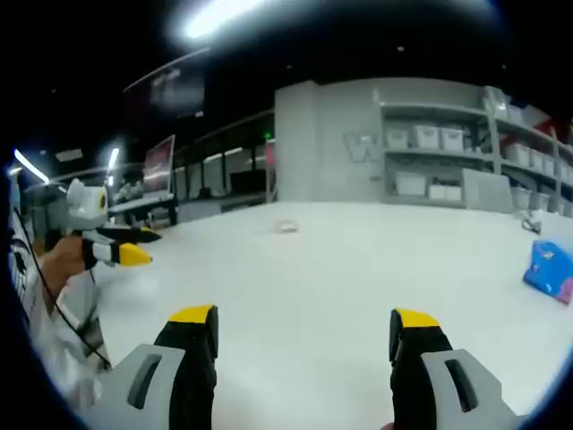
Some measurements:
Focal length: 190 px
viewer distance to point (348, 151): 2.719 meters
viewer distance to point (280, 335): 0.157 meters
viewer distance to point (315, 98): 2.605 meters
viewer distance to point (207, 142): 4.168 meters
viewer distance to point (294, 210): 0.948 meters
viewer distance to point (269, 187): 3.006 meters
